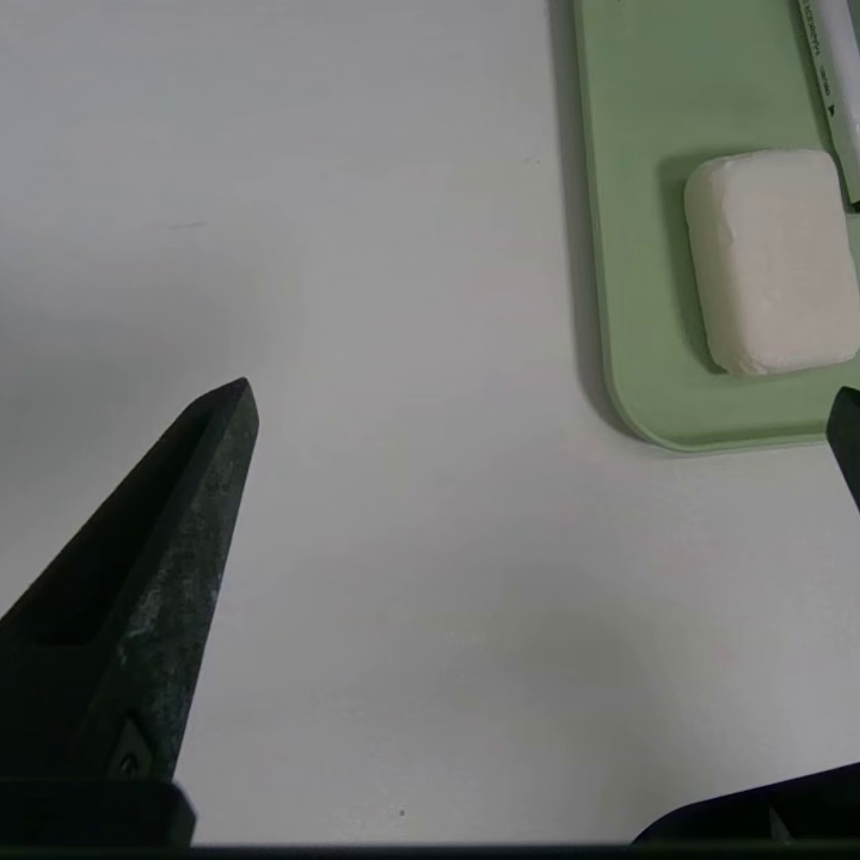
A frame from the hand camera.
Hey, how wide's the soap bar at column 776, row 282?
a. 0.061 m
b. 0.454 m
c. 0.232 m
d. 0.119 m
a. 0.061 m
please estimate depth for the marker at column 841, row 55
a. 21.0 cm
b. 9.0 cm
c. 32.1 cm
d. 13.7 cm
c. 32.1 cm
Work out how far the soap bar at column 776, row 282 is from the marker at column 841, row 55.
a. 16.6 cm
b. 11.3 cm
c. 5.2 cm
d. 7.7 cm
b. 11.3 cm
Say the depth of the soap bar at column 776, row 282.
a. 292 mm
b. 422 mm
a. 292 mm
